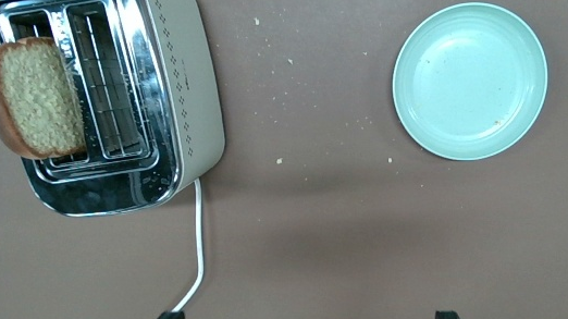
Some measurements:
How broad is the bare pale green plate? 20.0 cm
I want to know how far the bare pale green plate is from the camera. 55.1 cm
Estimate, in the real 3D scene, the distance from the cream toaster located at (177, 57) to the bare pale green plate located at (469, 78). 35.7 cm
